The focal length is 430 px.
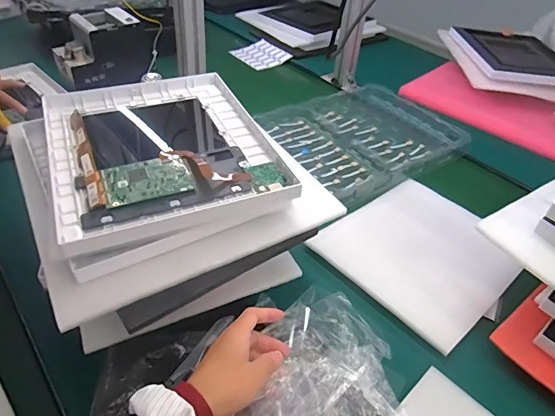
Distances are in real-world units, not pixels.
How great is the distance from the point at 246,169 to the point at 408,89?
0.678 metres

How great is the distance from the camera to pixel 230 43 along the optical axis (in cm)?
123.9

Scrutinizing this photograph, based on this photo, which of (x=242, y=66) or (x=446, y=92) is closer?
(x=446, y=92)

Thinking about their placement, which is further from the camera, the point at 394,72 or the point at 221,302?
the point at 394,72

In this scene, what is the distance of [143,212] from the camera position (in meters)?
0.441

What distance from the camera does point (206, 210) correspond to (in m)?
0.444

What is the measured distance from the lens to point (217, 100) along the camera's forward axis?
628 mm

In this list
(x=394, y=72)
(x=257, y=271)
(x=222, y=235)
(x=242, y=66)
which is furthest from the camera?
(x=394, y=72)

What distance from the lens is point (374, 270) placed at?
0.625m

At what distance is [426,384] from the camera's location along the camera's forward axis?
0.491m

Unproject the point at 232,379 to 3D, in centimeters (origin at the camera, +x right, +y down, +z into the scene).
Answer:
(-3.8, 14.3, 35.5)

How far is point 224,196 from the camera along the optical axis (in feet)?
1.540

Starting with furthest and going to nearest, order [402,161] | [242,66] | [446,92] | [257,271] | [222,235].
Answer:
[242,66] → [446,92] → [402,161] → [257,271] → [222,235]

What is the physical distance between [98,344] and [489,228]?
1.504 ft

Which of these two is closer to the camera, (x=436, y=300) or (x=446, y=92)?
(x=436, y=300)

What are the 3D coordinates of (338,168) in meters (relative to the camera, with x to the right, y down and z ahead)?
(0.116, -0.076, 0.814)

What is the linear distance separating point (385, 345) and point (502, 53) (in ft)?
2.816

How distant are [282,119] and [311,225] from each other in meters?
0.477

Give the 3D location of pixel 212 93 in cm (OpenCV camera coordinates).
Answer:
(-10.0, -17.6, 65.2)

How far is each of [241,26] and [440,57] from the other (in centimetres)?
63.6

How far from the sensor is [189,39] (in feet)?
2.458

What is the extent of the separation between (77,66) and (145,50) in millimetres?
160

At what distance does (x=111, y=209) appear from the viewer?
439 millimetres
